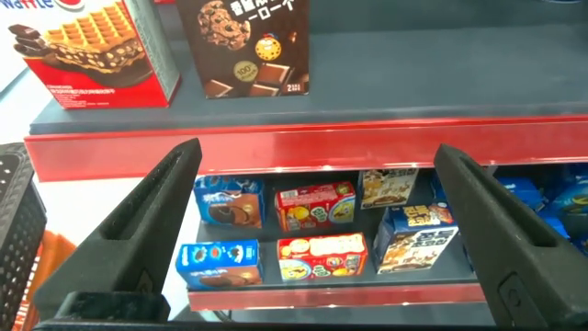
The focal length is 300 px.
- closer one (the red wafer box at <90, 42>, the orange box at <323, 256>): the red wafer box
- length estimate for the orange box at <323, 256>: 14 cm
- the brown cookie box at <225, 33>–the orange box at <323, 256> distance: 36 cm
